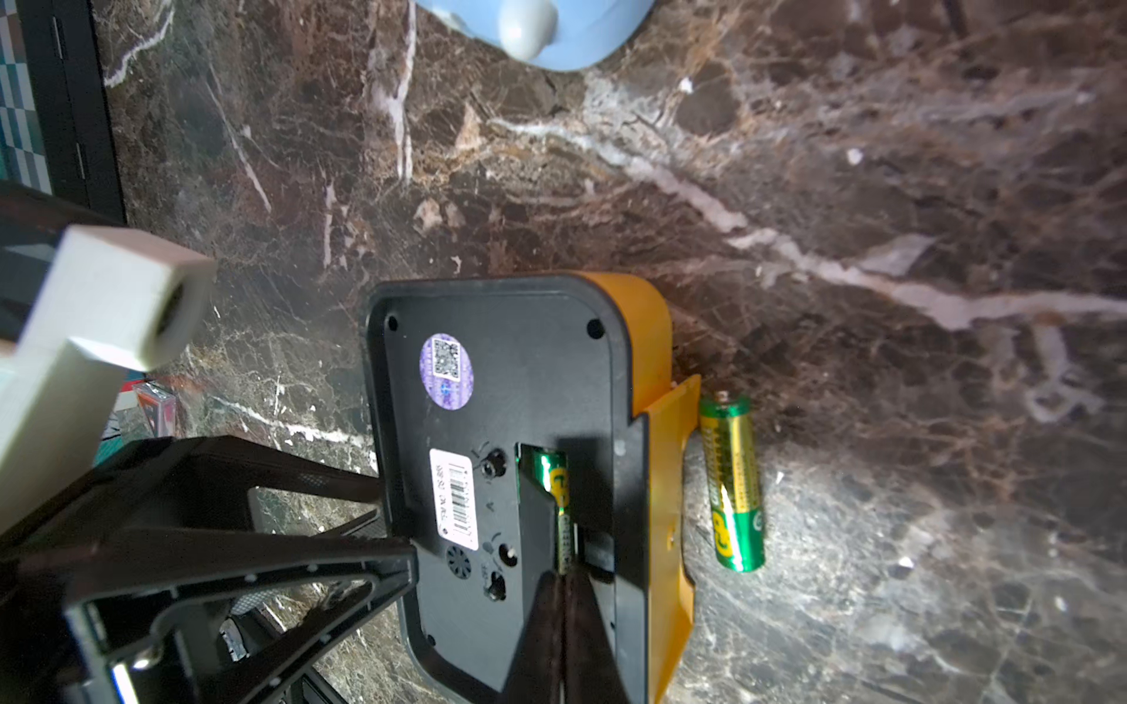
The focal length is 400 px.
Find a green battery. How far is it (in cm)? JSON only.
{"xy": [725, 416], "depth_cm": 10.9}
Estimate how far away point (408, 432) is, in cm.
14.1
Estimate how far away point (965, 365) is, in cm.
9.2
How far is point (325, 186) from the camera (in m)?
0.194
